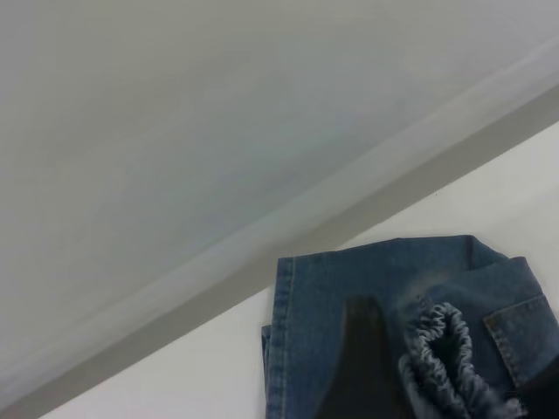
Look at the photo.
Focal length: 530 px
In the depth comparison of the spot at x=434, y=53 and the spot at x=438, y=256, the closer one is the spot at x=434, y=53.
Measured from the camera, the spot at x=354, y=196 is 588 mm away.
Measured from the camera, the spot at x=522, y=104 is 604 mm away.
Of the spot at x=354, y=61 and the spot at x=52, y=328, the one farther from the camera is the spot at x=52, y=328.
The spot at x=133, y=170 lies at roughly 402 mm from the camera.
